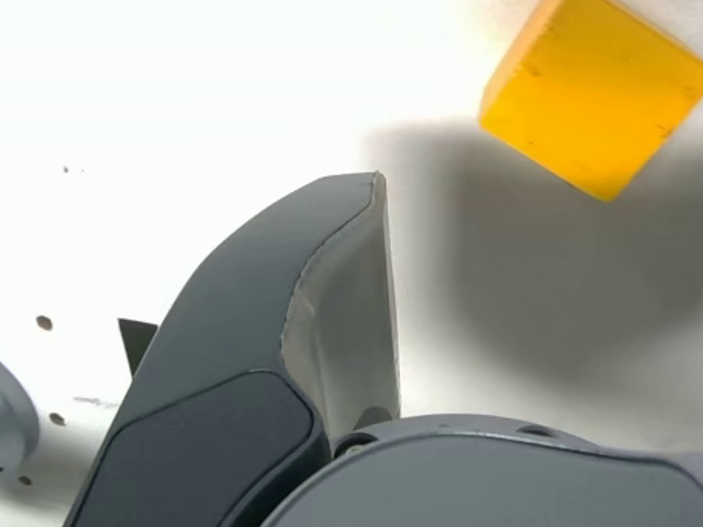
The Euclidean distance from the yellow cube located at [597, 83] to the surface at [9, 257] measures 10 in.
As the crow flies, the surface at [13, 109] to the surface at [466, 255] is 7 in.
The range from the camera to the yellow cube located at [597, 83] is 5 in.
In camera coordinates, the surface at [580, 311] has a depth of 8 in.
Of the surface at [9, 257] and the surface at [13, 109], the camera is closer to the surface at [13, 109].
The surface at [154, 152] is at a depth of 9 in.
Along the camera's viewing axis, the surface at [466, 255] is 8 in out.
The depth of the surface at [239, 79] is 8 in.
